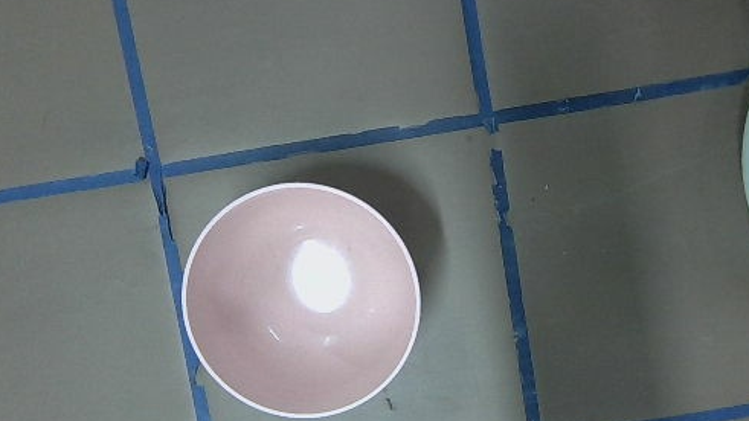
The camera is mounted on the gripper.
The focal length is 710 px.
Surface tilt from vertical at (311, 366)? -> approx. 38 deg
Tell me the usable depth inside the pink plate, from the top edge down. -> approx. 0.05m
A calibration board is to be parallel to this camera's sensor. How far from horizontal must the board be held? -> approx. 9 deg
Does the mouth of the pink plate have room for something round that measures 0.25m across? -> no
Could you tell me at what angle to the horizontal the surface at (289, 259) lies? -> approx. 6 deg
